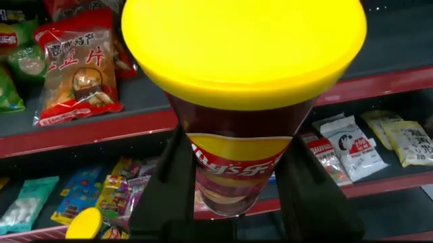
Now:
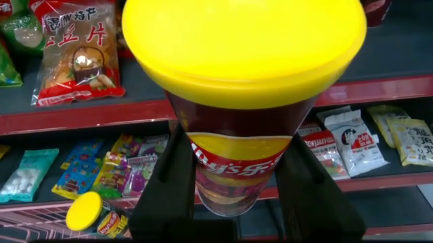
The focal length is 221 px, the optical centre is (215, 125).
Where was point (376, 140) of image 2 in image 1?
[373, 143]
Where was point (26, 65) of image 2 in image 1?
[28, 91]
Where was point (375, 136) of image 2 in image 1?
[372, 139]
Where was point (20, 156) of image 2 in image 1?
[19, 187]
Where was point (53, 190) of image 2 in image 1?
[52, 218]
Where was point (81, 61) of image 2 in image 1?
[81, 80]
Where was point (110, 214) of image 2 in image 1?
[110, 230]
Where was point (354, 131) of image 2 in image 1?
[350, 137]
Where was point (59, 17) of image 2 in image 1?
[61, 44]
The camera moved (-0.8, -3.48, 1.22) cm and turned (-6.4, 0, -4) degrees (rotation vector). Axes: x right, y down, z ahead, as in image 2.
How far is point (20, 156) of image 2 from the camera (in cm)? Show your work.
Match in image 1: (19, 187)
Lens distortion: small
Corrected for the turn = (19, 187) rotated by (6.4, 0, 4) degrees = (20, 148)
Parallax in y = 148 - 156 = -8 px, too small to triangulate
Depth by eye ≈ 88.1 cm
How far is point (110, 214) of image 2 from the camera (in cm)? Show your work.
Match in image 1: (110, 230)
Lens distortion: small
Corrected for the turn = (110, 230) rotated by (6.4, 0, 4) degrees = (109, 194)
Parallax in y = 194 - 214 = -20 px
Pixels from centre = 194 - 125 = 69 px
Depth = (focal length · move down - pixels from centre · move ahead) / parallax = (221 · (-3.48) - 69 · 1.22) / (-20) = (-769.08 - 84.18) / (-20) = -853.26 / (-20) = 42.7 cm
